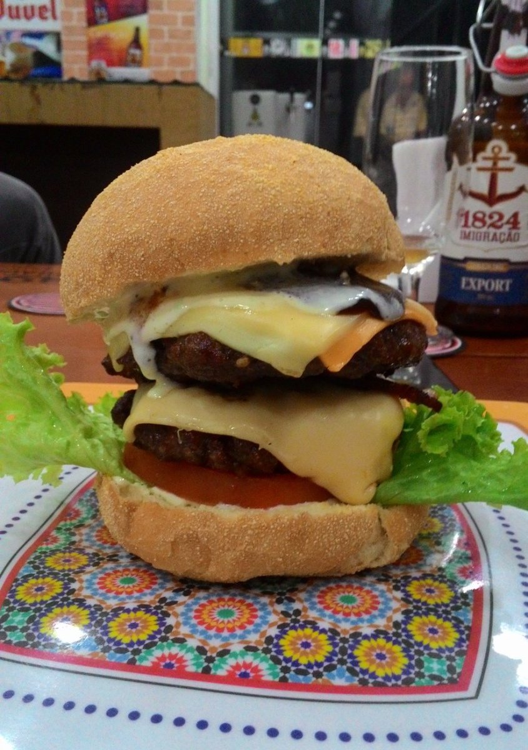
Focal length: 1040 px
Judging from the image, the grilled burger patty at (251, 370) is about 4.0 inches long.
The maximum extent of the top bun at (226, 216) is roughly 3.8 inches.
The hamburger at (250, 357) has a width of 4.1 inches.
From where the picture was taken, the stemmed beer glass at (419, 145) is about 21.3 inches away.
